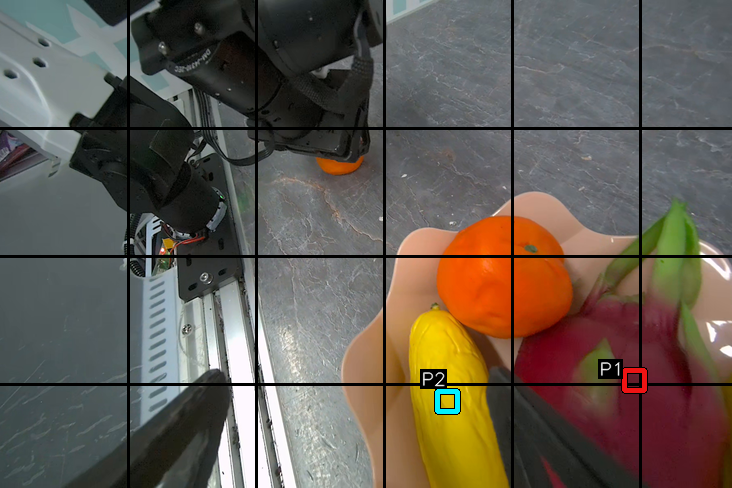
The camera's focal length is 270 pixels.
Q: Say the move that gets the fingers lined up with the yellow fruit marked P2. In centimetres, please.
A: That's 5.3 centimeters right and 6.6 centimeters down.
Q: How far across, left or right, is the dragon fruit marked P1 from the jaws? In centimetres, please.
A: Looks like 13.2 centimeters right.
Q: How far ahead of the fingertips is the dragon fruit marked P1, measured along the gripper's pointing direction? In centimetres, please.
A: 2.3 centimeters along the approach axis.
